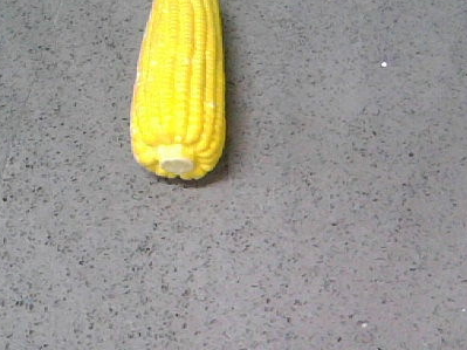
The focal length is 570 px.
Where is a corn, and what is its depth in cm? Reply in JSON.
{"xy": [178, 73], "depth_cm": 31.7}
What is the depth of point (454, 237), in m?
0.32
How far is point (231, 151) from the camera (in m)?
0.35
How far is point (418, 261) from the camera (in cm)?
31.3
